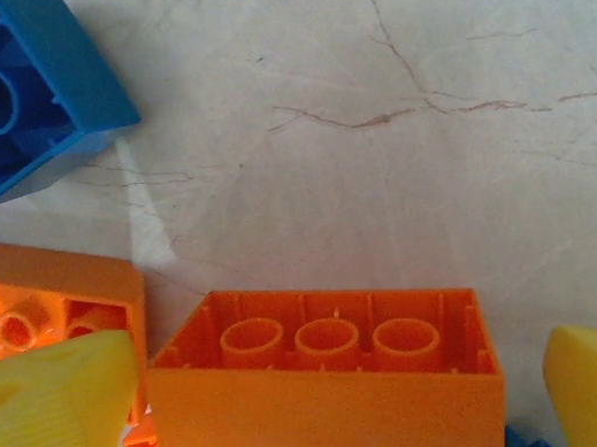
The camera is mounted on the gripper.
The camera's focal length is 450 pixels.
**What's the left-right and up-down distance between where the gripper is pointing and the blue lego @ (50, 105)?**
You'd go 5.6 cm to the left and 4.7 cm up.

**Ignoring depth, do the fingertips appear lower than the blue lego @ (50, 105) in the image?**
Yes.

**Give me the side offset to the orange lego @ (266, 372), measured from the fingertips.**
1.3 cm to the left.

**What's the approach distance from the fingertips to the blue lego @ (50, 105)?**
1.7 cm ahead.

